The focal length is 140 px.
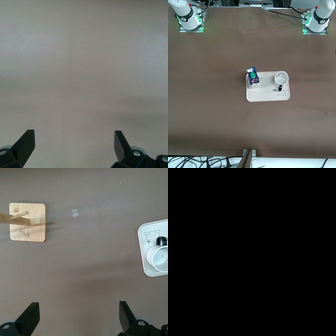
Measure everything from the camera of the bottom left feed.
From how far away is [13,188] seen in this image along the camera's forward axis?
59.4 centimetres

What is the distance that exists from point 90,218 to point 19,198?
12.73 inches

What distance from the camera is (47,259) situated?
61.2 centimetres

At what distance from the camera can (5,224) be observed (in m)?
0.618

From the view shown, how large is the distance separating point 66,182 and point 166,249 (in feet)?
1.566

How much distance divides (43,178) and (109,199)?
11.38 inches

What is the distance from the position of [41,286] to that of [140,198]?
57.2 cm

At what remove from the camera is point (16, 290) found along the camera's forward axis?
0.651 m

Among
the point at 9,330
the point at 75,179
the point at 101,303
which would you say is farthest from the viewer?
the point at 101,303

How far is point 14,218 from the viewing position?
0.463m

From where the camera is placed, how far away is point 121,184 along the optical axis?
21.06 inches

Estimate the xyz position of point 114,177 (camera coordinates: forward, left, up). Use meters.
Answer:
(0.535, -0.121, 0.297)

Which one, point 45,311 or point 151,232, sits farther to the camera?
point 45,311

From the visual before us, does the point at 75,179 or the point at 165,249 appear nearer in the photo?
the point at 165,249

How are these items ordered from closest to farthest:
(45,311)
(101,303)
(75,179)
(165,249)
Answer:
1. (165,249)
2. (75,179)
3. (101,303)
4. (45,311)

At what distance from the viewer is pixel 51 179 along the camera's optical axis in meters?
0.568

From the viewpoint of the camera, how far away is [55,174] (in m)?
0.564

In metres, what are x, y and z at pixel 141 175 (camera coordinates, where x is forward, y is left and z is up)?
(0.522, -0.224, 0.298)

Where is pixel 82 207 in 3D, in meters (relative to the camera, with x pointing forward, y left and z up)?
(0.565, 0.005, 0.185)

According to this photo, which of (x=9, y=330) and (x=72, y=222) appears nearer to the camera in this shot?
(x=9, y=330)

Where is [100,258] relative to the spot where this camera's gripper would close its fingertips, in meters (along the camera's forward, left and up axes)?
(0.417, -0.078, 0.038)

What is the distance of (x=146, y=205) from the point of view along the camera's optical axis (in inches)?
20.96

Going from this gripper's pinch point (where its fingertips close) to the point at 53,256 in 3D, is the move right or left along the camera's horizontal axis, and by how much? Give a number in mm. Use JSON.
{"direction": "left", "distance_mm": 129}

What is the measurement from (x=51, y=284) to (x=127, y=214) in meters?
0.453

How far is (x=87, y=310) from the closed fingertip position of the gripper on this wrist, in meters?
0.497

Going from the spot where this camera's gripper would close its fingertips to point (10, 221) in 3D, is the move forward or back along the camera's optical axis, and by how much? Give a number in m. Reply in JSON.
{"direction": "forward", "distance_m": 0.303}

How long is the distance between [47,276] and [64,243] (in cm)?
17.1
